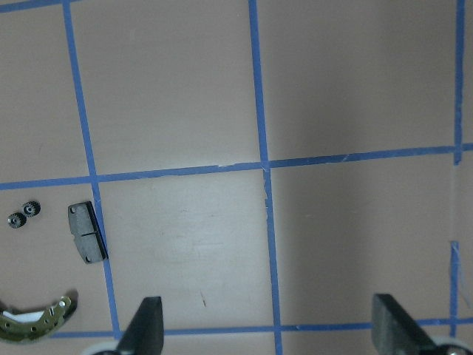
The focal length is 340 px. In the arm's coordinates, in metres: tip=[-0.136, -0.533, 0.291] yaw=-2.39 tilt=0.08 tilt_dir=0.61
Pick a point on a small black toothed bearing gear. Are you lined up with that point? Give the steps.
Small black toothed bearing gear: at (32, 207)
Where the gripper would land: (267, 198)
Error right in the picture ≈ -0.330 m
Error up in the picture ≈ -0.009 m
Picture right, in the arm's axes = (cos(yaw), sin(yaw)) = (cos(-2.39), sin(-2.39)) = (-0.731, -0.683)
Picture up, in the arm's axes = (-sin(yaw), cos(yaw)) = (0.683, -0.731)
Move = error right × picture right + error up × picture up = -0.330 × (-0.731, -0.683) + (-0.009) × (0.683, -0.731) = (0.235, 0.232) m
Target = tip + move = (-0.136, -0.533) + (0.235, 0.232) = (0.099, -0.301) m
Length of the move = √(0.235² + 0.232²) = 0.330 m
Lined up (within 0.02 m)? 0.330 ≥ 0.02, so no
